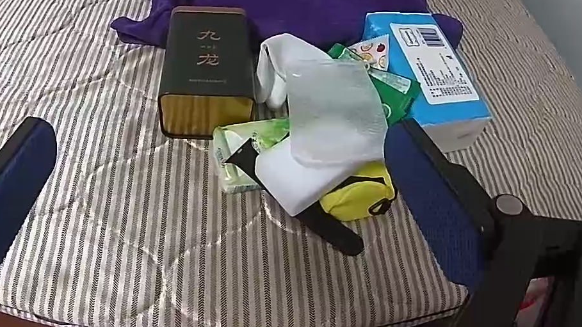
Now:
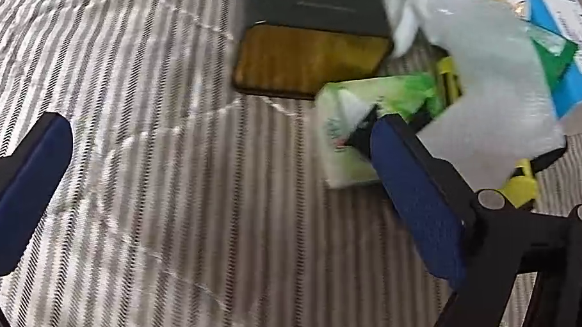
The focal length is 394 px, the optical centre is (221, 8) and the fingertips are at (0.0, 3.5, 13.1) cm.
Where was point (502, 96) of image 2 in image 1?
[332, 128]
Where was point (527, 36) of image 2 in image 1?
[373, 83]
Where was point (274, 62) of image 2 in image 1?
[188, 117]
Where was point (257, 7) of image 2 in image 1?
[167, 86]
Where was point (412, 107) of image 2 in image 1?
[277, 138]
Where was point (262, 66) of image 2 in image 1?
[180, 120]
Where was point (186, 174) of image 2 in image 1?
[135, 185]
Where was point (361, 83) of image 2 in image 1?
[240, 125]
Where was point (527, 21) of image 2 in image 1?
[384, 70]
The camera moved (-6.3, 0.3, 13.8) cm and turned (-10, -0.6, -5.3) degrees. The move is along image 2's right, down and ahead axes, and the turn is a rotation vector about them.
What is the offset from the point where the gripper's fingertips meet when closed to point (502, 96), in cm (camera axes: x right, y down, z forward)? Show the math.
In image 1: (332, 128)
Lens distortion: too large to triangulate
Estimated depth ~ 15.6 cm
Right of the camera ~ 14.0 cm
Down from the camera ~ 4.4 cm
From the fingertips = (right, down, depth) - fingertips = (14.0, 4.4, 15.6) - (0.0, 3.5, 13.1) = (14.0, 0.9, 2.5) cm
If I closed now, would that point be between the fingertips? no
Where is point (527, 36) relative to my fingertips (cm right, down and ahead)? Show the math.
In image 1: (373, 83)
Lens distortion: too large to triangulate
Estimated depth ~ 19.3 cm
Right of the camera ~ 19.3 cm
Down from the camera ~ 1.7 cm
From the fingertips = (right, down, depth) - fingertips = (19.3, 1.7, 19.3) - (0.0, 3.5, 13.1) = (19.3, -1.8, 6.2) cm
If I closed now, would that point be between the fingertips? no
